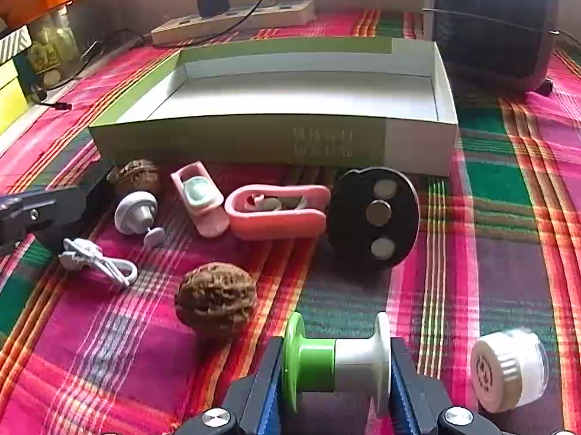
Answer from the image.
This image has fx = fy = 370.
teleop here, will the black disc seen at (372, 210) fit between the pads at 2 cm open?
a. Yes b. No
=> b. No
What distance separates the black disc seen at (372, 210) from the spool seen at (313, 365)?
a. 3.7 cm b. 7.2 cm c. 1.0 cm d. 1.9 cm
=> b. 7.2 cm
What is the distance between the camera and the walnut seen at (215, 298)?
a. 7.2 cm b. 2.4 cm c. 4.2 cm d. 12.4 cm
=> d. 12.4 cm
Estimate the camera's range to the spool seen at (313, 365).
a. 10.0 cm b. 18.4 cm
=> a. 10.0 cm
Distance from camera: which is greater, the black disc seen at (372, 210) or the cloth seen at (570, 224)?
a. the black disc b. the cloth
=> b. the cloth
